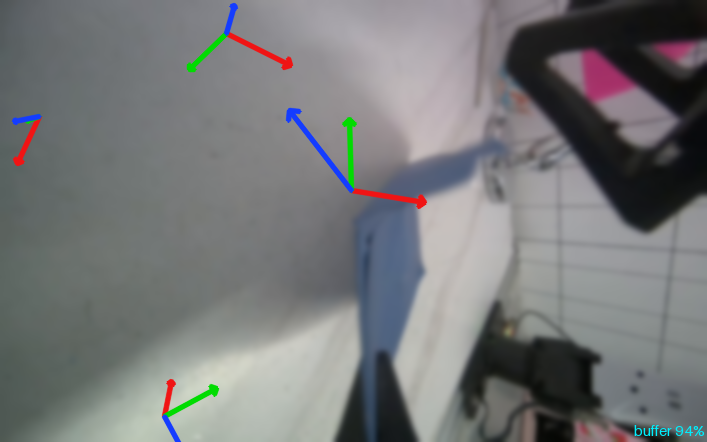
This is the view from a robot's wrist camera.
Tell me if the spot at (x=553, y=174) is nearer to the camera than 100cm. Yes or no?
yes
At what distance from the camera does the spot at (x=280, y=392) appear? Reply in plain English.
Looks like 14.3cm.
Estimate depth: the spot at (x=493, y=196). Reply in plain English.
Approximately 44.7cm.
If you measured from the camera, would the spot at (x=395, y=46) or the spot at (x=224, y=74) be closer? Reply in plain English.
The spot at (x=224, y=74).
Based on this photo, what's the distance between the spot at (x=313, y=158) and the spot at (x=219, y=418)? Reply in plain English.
They're about 13.7cm apart.
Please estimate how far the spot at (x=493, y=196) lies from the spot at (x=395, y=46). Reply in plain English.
I get 32.4cm.
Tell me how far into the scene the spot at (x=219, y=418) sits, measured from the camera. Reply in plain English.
11.9cm, roughly.
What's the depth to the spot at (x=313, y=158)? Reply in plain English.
The spot at (x=313, y=158) sits about 15.7cm away.
